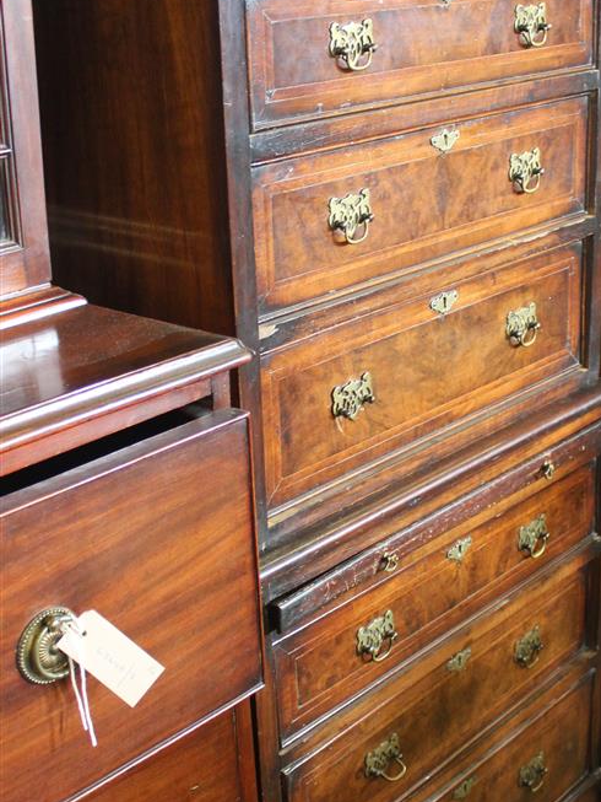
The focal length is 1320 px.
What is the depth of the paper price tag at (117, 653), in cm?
111.2
